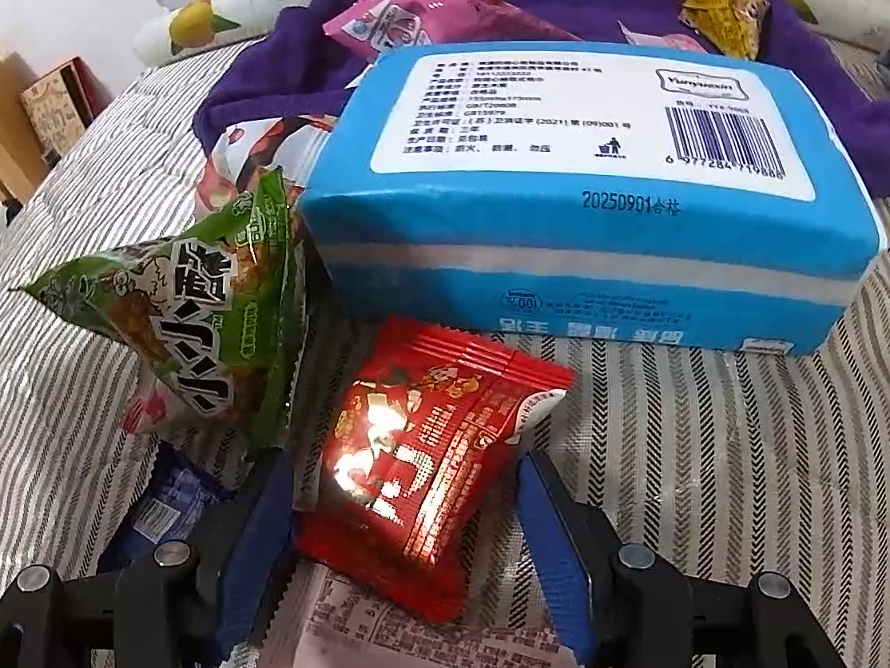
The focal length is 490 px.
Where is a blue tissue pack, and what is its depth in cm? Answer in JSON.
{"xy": [530, 188], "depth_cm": 10.4}
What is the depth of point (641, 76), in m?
0.118
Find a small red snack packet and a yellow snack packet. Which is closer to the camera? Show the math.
Small red snack packet: pixel (432, 415), depth ≈ 11.2 cm
Yellow snack packet: pixel (725, 11), depth ≈ 18.7 cm
Depths: 11.2 < 18.7
Closer: small red snack packet
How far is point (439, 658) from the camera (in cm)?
8.9
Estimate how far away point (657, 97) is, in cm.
11.1
